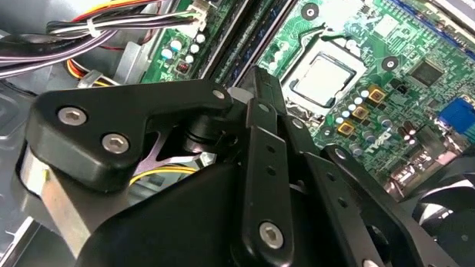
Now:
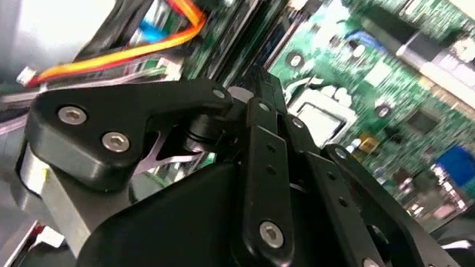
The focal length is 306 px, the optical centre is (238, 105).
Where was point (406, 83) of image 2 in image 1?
[411, 35]
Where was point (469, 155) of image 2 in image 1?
[470, 106]
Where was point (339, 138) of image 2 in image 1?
[349, 90]
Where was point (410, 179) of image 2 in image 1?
[415, 132]
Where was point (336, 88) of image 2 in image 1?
[347, 39]
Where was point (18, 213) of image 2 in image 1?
hidden
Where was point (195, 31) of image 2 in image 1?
out of view
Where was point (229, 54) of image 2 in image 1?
[250, 2]
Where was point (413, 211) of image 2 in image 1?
[417, 165]
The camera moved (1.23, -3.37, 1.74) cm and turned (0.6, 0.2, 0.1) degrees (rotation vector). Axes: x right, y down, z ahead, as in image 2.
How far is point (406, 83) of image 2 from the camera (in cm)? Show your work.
In image 1: (411, 35)
Lens distortion: small
Without the rotation = (411, 35) rotated by (-0.6, -0.2, -0.1) degrees = (409, 38)
Parallax in y = 38 - 83 = -45 px
Pixels from centre = 38 - 105 = -67 px
Depth = (focal length * move down - pixels from centre * move ahead) / parallax = (306 * (-3.37) - (-67) * 1.74) / (-45) = (-1031.22 - (-116.58)) / (-45) = -914.64 / (-45) = 20.3 cm
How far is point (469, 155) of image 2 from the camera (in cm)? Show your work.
In image 1: (470, 106)
Lens distortion: small
Without the rotation = (470, 106) rotated by (-0.6, -0.2, -0.1) degrees = (468, 109)
Parallax in y = 109 - 155 = -46 px
Pixels from centre = 109 - 105 = 4 px
Depth = (focal length * move down - pixels from centre * move ahead) / parallax = (306 * (-3.37) - 4 * 1.74) / (-46) = (-1031.22 - 6.96) / (-46) = -1038.18 / (-46) = 22.6 cm
